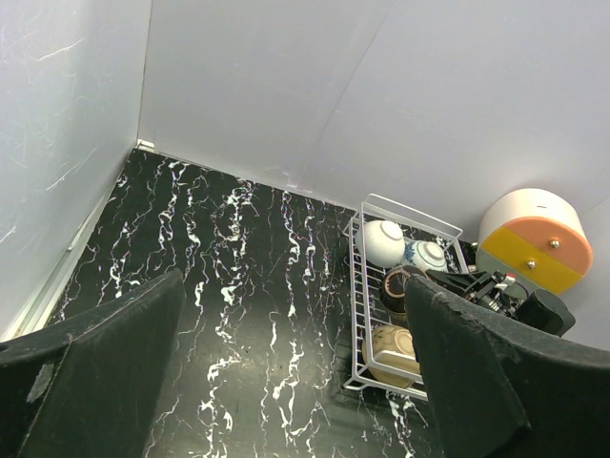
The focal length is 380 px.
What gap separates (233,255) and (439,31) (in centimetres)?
60.5

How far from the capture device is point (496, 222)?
3.081 feet

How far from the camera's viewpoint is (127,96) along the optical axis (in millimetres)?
728

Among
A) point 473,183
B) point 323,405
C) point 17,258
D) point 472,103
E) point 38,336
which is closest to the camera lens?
point 38,336

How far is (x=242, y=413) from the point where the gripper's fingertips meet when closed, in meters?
0.484

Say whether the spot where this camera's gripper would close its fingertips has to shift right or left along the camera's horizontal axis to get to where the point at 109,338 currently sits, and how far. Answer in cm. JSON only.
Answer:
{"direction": "left", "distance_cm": 4.4}

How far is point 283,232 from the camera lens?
0.853m

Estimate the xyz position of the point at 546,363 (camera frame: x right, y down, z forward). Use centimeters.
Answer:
(4.3, 2.3, 6.4)

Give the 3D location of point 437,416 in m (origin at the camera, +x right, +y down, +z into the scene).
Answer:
(0.043, 0.057, 0.114)

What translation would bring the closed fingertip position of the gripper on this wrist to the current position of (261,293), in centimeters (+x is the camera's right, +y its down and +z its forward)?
(-6.8, 9.9, 56.6)

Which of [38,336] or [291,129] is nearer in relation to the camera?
[38,336]

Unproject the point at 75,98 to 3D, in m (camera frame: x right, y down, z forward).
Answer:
(-0.314, -0.188, 0.522)

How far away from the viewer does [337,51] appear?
75.6 cm

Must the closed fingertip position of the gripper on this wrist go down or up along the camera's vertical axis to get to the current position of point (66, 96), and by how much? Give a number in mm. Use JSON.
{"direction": "up", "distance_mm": 199}

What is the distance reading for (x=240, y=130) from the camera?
86.7cm

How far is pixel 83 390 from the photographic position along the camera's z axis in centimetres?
8.0

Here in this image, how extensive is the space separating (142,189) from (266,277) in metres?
0.319

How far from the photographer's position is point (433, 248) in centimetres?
85.1

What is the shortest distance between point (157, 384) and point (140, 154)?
824 millimetres

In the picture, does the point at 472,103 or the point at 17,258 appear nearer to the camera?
the point at 17,258

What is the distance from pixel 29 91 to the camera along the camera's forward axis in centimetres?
41.1

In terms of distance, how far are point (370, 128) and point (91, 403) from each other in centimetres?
86.5

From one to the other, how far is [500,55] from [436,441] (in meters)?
0.761

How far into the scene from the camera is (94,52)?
533 millimetres

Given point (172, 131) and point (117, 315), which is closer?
point (117, 315)

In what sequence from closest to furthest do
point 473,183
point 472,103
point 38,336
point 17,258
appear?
point 38,336 < point 17,258 < point 472,103 < point 473,183
